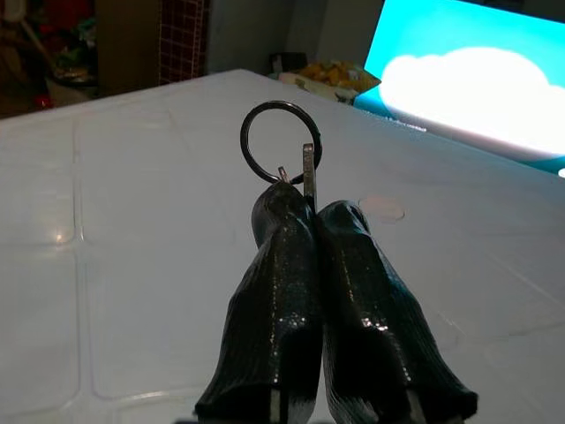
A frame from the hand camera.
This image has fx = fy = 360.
Q1. Distance of pixel (502, 332) relative to pixel (191, 47)? [cm] Tell me briefly.
A1. Close to 121cm.

Q2. Along the viewing direction, how far away is pixel (65, 185)? [cm] Tell me briefly.
A2. The depth is 28cm.

Q3. Check whether the distance from the camera to pixel (172, 140) is below 83cm. Write 1 for yes and 0 for no.
A3. 1

Q4. closest to cam between pixel (368, 208) and pixel (147, 288)? Tell me briefly.
A4. Pixel (147, 288) is the nearer one.

